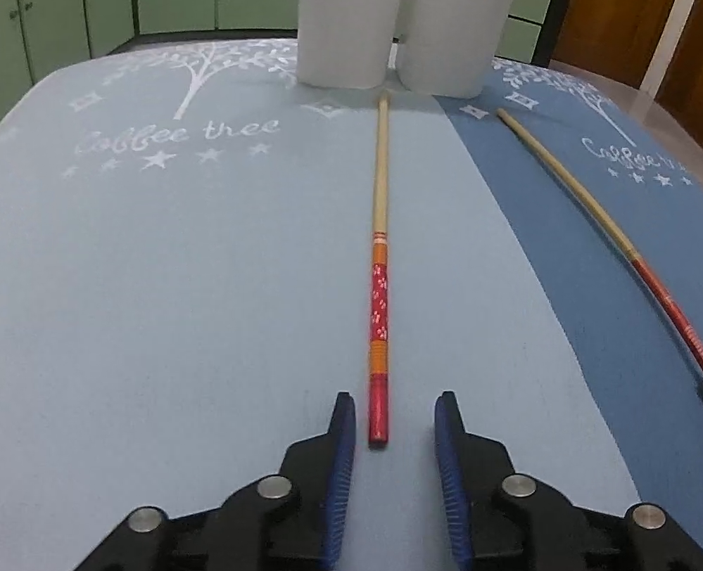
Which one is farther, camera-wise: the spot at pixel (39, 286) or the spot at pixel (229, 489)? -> the spot at pixel (39, 286)
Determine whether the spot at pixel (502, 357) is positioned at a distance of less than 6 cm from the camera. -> no
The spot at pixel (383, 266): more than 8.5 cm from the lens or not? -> yes
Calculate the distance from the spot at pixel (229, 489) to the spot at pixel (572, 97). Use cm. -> 40.7 cm
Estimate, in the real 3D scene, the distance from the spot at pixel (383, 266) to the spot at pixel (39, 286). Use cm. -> 14.8 cm
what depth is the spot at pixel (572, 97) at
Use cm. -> 33.9 cm
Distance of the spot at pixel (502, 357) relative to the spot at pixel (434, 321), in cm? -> 2.8 cm
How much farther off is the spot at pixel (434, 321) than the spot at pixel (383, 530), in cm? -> 5.0 cm
